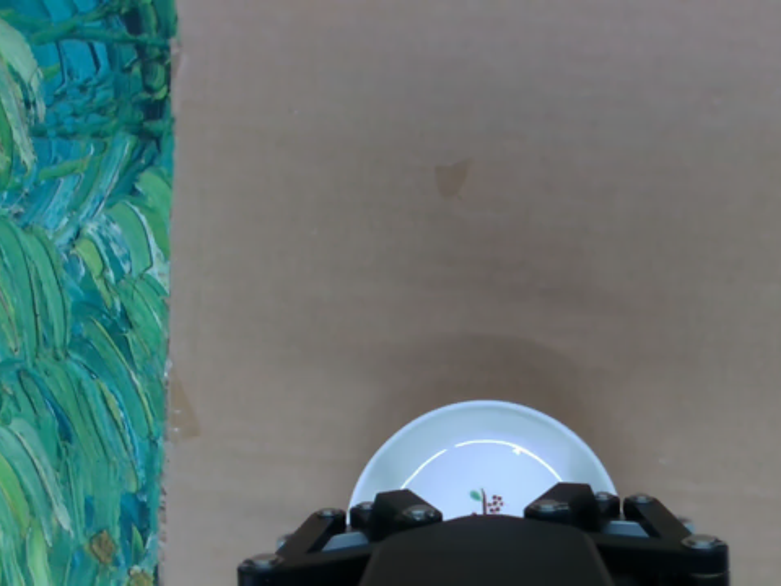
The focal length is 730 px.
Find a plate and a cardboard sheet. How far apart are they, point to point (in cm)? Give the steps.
Plate: at (485, 453), depth ≈ 28.1 cm
Cardboard sheet: at (575, 209), depth ≈ 27.6 cm
Gap across the image ≈ 9.9 cm
Depth gap = 28.1 - 27.6 = 0.5 cm
Distance = √(gap across the image² + depth gap²) = √(9.9² + 0.5²) = 9.9 cm
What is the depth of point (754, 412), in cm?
28.7
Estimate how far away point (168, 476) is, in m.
0.293
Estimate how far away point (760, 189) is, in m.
0.275
